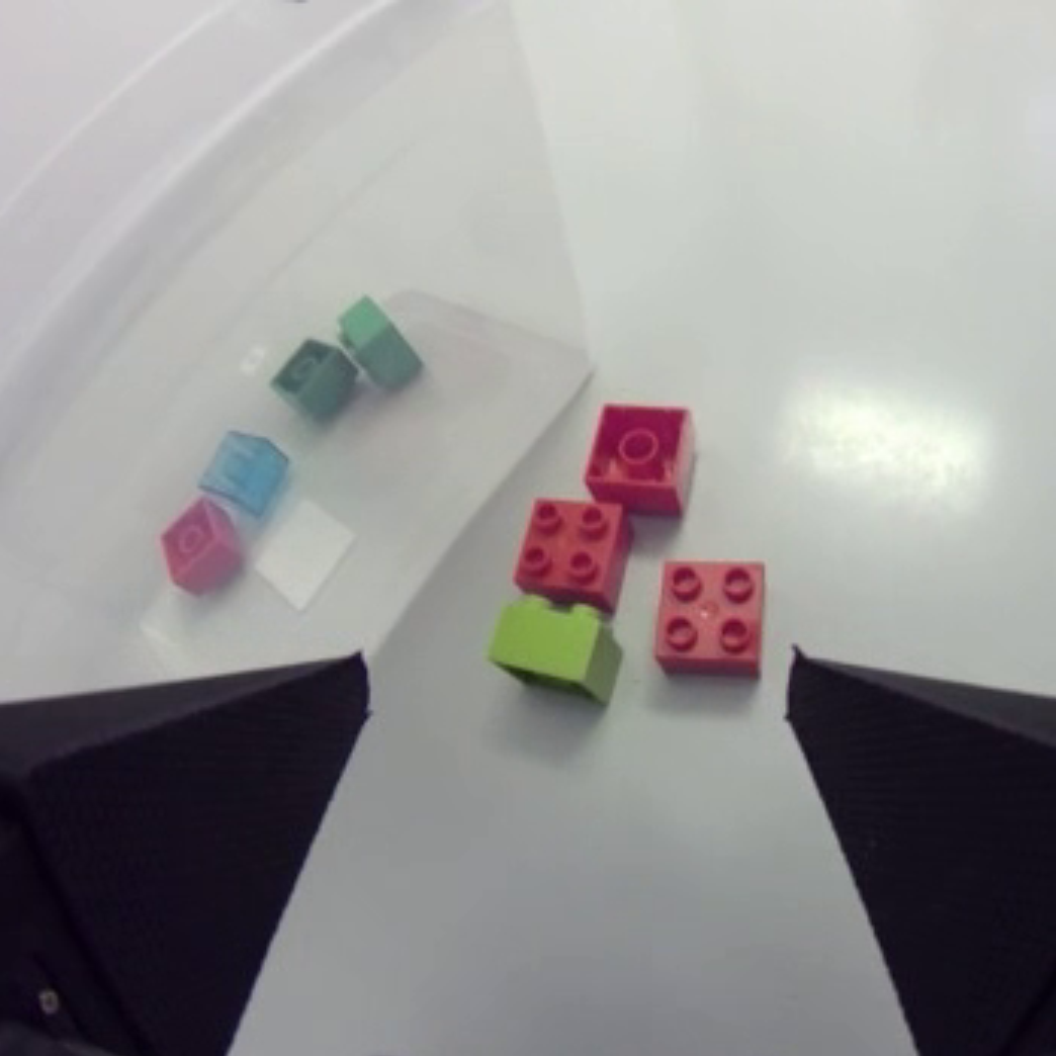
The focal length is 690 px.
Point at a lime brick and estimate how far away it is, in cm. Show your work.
Location: (553, 641)
Endpoints: (546, 685), (569, 606)
Apparent size = √((569 − 546)² + (685 − 606)²) = 82 px
True size ≈ 2.4 cm
Depth = focal length × true size ÷ apparent size = 690 × 2.4 ÷ 82 = 20.2 cm
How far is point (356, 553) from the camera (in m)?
0.22
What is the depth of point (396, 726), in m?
0.23
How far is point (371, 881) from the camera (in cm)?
20.5
